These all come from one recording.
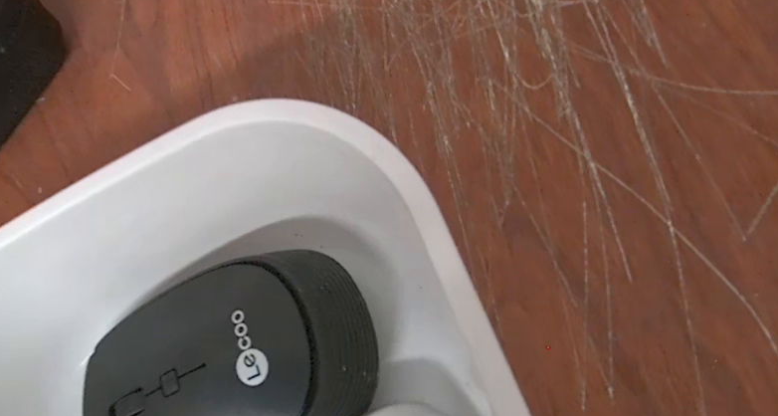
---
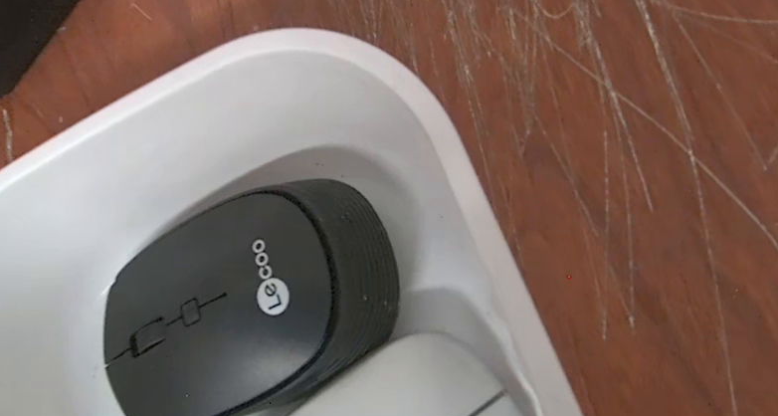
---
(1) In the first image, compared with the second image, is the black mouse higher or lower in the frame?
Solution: Lower.
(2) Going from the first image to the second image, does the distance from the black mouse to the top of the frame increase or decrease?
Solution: Decrease.
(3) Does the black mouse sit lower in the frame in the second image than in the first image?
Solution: No.
